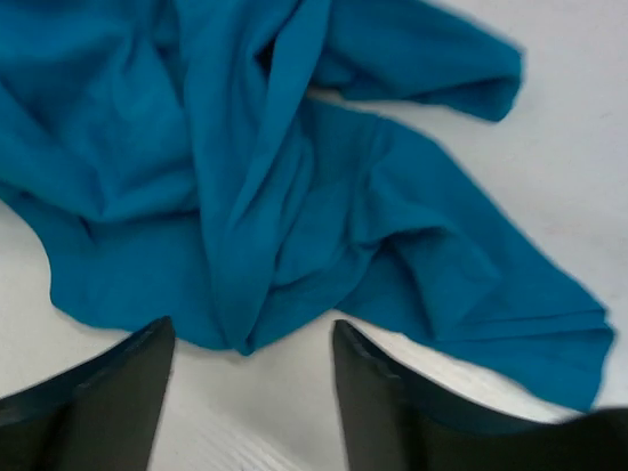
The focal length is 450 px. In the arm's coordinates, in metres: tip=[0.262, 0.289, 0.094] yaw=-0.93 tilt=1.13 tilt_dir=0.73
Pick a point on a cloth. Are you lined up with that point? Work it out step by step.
Cloth: pixel (152, 134)
Where the gripper would land if lowered straight down: (286, 349)
Offset right in the picture ≈ -0.061 m
Offset up in the picture ≈ 0.103 m
Picture right, in the arm's axes = (cos(yaw), sin(yaw)) = (cos(-0.93), sin(-0.93)) = (0.598, -0.802)
Picture up, in the arm's axes = (-sin(yaw), cos(yaw)) = (0.802, 0.598)
Move = offset right × picture right + offset up × picture up = -0.061 × (0.598, -0.802) + 0.103 × (0.802, 0.598) = (0.046, 0.111) m
New position = tip + move = (0.262, 0.289) + (0.046, 0.111) = (0.308, 0.400) m
Length of the move = √(0.046² + 0.111²) = 0.120 m
Lined up (within 0.02 m)? 0.120 ≥ 0.02, so no
